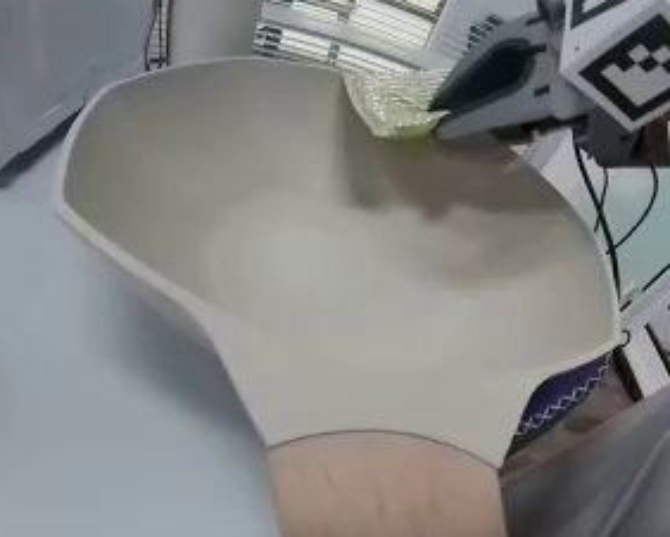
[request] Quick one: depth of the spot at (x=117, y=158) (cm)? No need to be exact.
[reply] 19 cm
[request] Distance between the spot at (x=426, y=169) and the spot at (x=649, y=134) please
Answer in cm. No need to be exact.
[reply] 17 cm
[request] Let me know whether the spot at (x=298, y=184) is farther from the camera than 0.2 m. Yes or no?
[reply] yes
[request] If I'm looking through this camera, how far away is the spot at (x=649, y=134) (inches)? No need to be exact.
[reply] 8 in
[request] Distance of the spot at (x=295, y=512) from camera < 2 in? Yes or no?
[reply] no
